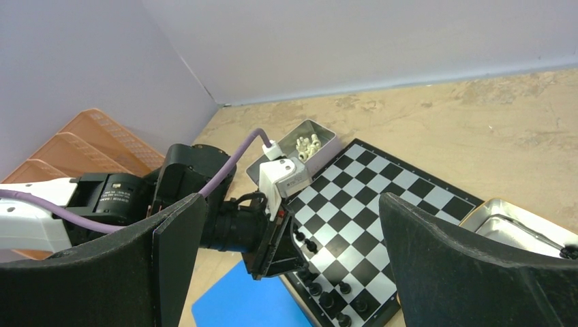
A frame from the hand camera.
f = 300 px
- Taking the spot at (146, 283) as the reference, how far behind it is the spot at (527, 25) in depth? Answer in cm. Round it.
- around 43 centimeters
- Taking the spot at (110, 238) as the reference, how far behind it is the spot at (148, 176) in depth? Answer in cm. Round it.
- around 25 centimeters
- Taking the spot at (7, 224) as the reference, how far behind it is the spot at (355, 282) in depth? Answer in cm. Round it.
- around 15 centimeters
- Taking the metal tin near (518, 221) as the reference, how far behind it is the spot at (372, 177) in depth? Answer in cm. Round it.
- around 15 centimeters
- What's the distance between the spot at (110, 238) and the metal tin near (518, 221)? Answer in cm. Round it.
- around 45 centimeters
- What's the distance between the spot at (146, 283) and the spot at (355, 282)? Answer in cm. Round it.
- around 37 centimeters
